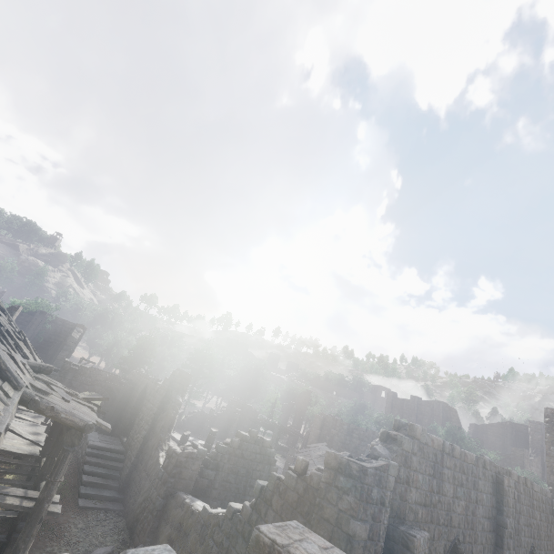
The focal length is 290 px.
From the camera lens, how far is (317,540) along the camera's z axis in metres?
5.11

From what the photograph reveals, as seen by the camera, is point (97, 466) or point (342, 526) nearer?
point (342, 526)

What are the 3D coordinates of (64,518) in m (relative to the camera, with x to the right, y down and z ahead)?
(-9.93, 11.31, 13.29)

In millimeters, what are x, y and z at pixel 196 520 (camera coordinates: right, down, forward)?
(-3106, 9501, 11078)

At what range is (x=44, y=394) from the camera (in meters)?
9.84

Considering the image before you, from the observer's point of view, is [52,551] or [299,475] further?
[52,551]

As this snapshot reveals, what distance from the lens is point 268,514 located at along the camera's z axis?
8783mm

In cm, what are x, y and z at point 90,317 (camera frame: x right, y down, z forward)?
(-4667, 1059, 7224)

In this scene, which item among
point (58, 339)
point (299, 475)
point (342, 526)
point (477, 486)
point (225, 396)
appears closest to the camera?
point (342, 526)

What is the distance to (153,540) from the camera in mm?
12312

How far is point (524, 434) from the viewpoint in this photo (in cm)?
4212

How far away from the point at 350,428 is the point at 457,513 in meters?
21.2

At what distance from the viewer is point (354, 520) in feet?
21.6

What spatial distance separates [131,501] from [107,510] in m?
1.23

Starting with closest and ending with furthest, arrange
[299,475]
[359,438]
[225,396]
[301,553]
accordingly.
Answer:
[301,553], [299,475], [359,438], [225,396]

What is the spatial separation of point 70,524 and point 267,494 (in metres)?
10.9

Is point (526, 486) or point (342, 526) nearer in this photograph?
point (342, 526)

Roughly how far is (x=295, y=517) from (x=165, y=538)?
7.41 meters

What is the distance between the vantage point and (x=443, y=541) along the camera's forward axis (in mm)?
9275

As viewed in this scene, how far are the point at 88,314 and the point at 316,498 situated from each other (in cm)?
7421

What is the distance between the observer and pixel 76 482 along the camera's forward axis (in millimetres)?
16556

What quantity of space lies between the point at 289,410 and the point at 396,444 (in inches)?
2099

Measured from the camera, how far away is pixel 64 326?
3843 cm
